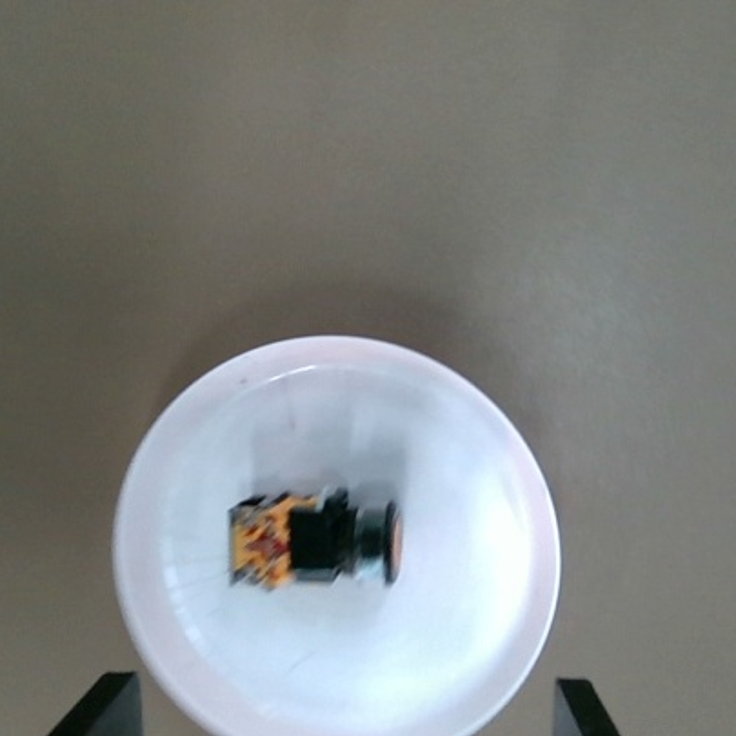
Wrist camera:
Prompt: Report the distance the pale pink plate at 451,644 lies ahead of the fingertips along the gripper's heading. Reply in plain English.
Response: 5.4 inches more.

Prompt: Sighting down the gripper, is the orange switch at 315,540 within 0.41 inches of that line? Yes or no?
Response: no

Prompt: is the pale pink plate at 451,644 on the gripper's right side
Yes or no?
Response: yes

Prompt: What is the remaining forward travel for the fingers to reach the orange switch at 315,540? Reply in plain English.
Response: 4.6 inches forward.

